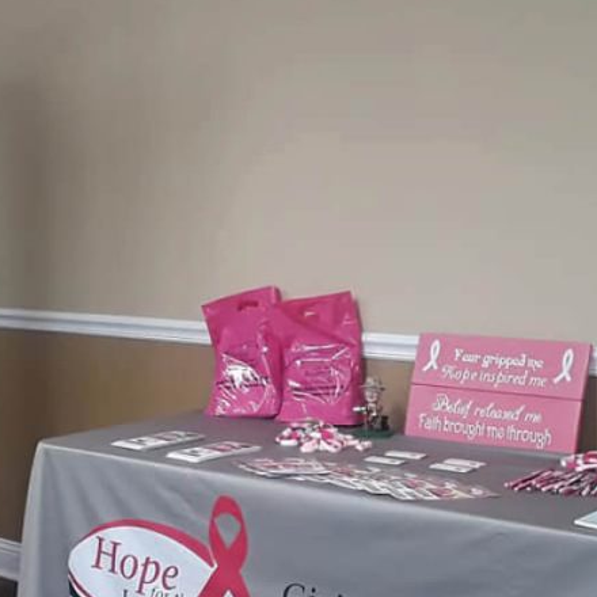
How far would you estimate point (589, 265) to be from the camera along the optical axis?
2546mm

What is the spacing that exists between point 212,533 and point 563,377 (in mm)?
840

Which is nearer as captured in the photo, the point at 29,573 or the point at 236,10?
the point at 29,573

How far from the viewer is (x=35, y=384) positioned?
11.6 feet

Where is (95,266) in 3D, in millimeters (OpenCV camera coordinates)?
(-603, -97, 3343)

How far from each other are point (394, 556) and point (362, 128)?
119 centimetres

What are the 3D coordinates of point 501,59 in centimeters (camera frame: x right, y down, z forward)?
(44, -52, 265)

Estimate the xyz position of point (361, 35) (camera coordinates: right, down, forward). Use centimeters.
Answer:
(14, -62, 283)

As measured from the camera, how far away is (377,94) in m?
2.81

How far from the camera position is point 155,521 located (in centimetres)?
231

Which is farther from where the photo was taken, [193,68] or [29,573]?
[193,68]

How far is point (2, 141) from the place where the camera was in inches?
140

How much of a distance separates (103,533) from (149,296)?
0.98 metres

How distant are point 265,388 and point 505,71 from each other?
91 cm

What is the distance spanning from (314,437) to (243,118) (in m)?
0.96

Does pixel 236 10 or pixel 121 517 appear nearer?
pixel 121 517

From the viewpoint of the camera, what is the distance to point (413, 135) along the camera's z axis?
2.76 meters

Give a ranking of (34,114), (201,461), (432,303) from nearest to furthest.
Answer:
(201,461), (432,303), (34,114)

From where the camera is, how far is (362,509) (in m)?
2.04

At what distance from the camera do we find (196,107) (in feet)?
10.2

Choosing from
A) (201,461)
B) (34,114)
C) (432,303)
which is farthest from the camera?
(34,114)

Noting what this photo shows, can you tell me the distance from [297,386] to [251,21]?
0.96 m

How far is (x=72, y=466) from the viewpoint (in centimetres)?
242
